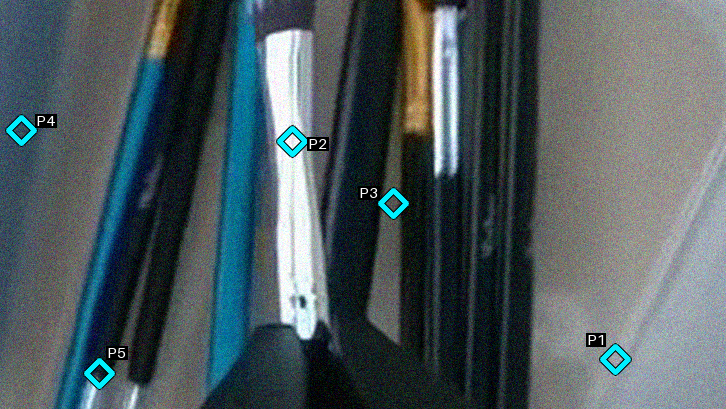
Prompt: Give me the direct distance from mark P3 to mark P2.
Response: 6.1 cm

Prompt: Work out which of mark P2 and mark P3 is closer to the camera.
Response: mark P2

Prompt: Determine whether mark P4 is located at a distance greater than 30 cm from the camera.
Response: no

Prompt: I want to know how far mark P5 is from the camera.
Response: 21.3 cm

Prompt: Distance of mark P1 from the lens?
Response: 18.4 cm

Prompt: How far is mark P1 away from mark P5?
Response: 11.5 cm

